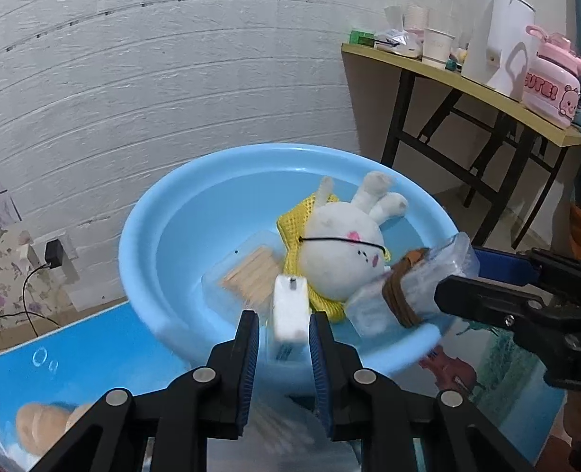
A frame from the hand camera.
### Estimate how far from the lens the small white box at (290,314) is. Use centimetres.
16.8 centimetres

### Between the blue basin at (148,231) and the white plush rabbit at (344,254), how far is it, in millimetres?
148 millimetres

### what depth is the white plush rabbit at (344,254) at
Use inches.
8.2 inches

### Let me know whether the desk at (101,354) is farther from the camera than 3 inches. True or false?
true

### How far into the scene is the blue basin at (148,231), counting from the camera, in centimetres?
20.0 centimetres

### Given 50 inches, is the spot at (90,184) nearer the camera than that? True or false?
true

